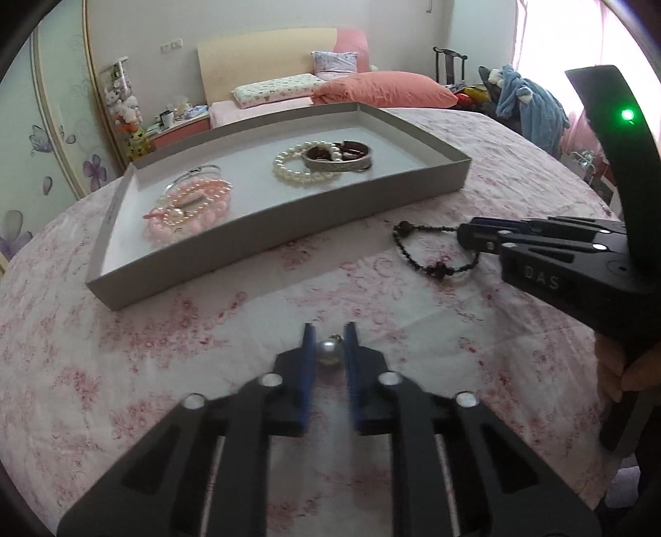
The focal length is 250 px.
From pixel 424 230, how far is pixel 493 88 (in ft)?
6.974

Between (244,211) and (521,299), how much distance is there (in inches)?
8.67

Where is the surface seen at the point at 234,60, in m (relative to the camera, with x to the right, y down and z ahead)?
(-0.741, -1.616, 1.362)

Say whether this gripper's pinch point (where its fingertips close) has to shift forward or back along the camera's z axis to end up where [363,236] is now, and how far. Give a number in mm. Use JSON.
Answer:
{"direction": "forward", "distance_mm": 45}

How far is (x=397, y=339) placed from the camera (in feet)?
0.416

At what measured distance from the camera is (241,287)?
0.149 metres

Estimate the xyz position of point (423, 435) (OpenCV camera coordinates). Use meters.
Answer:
(0.025, 0.043, 0.053)

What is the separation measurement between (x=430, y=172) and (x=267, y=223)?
0.129 m

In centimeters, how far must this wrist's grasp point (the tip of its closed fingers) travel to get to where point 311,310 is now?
1.8

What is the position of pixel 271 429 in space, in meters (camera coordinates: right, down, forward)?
(-0.018, 0.049, 0.065)

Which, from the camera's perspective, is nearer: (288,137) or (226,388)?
(226,388)

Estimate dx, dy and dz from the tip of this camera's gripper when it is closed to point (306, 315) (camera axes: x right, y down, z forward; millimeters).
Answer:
(-12, -10, 6)

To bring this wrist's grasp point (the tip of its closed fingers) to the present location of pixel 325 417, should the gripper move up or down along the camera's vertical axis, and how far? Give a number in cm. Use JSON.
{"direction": "down", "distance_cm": 3.3}

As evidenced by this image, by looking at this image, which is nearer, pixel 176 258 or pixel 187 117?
pixel 176 258

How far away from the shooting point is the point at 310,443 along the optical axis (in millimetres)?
94

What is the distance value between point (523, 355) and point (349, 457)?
115mm

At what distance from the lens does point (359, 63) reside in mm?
1725

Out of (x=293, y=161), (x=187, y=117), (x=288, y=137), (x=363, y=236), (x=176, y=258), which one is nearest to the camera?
(x=176, y=258)

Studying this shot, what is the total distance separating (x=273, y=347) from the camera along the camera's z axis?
0.410 feet

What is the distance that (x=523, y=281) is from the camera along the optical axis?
0.085 meters

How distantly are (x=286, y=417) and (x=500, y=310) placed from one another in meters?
0.140

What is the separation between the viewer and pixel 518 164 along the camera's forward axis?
0.277 metres

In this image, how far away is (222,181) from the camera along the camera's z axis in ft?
0.636

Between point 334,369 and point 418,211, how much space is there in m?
0.141

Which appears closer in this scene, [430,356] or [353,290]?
[430,356]

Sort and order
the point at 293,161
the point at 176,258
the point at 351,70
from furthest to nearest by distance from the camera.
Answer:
the point at 351,70
the point at 293,161
the point at 176,258

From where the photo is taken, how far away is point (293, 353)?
0.097 m
